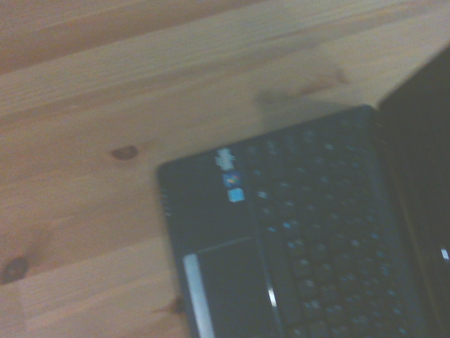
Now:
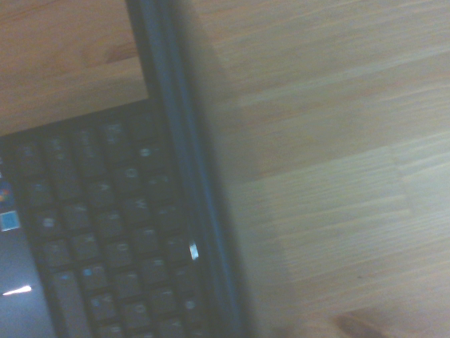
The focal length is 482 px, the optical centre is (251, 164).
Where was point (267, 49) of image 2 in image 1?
[370, 80]
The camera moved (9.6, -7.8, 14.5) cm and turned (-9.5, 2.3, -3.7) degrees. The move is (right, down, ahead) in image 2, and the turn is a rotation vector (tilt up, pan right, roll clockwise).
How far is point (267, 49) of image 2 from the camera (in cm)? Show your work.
Match in image 1: (370, 80)
Lens distortion: small
Corrected for the turn = (370, 80) rotated by (9.5, -2.3, 3.7) degrees = (362, 3)
Parallax in x = 362 − 267 = 95 px
Pixels from centre = 362 − 251 = 111 px
Depth = (focal length × move right − pixels from centre × move ahead) ÷ parallax = (482 × 9.6 − 111 × 14.5) ÷ 95 = (4627.2 − 1609.5) ÷ 95 = 3017.7 ÷ 95 = 31.8 cm
